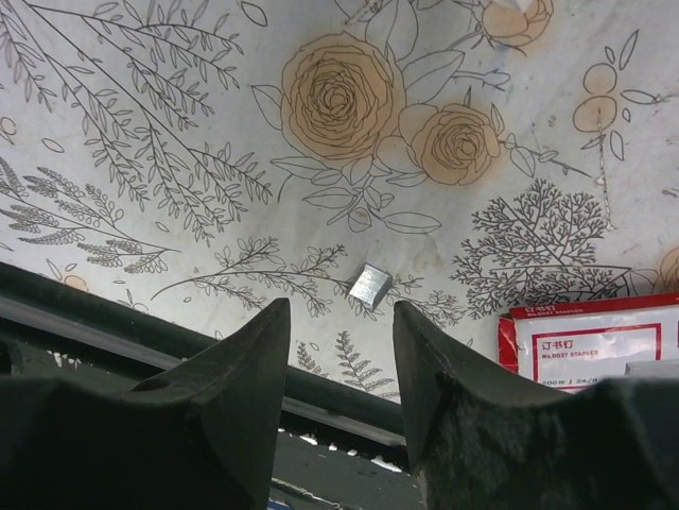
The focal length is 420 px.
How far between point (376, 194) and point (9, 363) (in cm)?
20.2

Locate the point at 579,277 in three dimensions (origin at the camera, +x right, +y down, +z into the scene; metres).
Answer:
(0.088, 0.007, 0.153)

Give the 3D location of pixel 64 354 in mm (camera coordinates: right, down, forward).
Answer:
(-135, 46, 199)

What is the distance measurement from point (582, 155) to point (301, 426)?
171 mm

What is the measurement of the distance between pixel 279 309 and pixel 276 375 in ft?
0.074

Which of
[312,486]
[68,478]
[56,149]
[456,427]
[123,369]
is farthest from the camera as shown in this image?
[312,486]

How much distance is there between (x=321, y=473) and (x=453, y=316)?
0.119m

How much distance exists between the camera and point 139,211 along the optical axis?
0.523 feet

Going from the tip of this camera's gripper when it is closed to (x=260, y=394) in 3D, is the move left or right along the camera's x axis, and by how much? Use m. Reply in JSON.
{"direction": "left", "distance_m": 0.018}

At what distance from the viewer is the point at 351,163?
0.143 m

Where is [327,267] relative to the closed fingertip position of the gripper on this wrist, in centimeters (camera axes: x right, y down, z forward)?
(-0.6, -1.6, 1.3)

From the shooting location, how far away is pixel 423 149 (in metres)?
0.138

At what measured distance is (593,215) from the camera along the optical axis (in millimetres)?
142

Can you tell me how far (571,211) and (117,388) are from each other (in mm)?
217

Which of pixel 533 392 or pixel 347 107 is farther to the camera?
pixel 347 107

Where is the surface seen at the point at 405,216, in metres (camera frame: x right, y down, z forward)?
(0.022, -0.016, 0.149)

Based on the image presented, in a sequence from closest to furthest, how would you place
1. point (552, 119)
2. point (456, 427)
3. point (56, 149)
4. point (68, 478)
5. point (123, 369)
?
1. point (68, 478)
2. point (456, 427)
3. point (552, 119)
4. point (56, 149)
5. point (123, 369)

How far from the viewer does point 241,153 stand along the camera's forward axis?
0.145 metres

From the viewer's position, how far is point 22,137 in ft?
0.493

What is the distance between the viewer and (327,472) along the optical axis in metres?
0.219

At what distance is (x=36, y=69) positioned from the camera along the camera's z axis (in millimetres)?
138

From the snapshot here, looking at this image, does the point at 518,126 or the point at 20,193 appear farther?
the point at 20,193

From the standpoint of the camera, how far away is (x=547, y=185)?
139 millimetres

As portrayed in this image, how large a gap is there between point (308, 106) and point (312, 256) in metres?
0.055

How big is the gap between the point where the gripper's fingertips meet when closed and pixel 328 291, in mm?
20

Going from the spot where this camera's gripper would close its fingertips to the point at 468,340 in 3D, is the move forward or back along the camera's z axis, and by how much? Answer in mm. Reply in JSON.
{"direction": "forward", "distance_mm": 22}

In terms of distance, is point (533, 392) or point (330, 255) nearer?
point (533, 392)
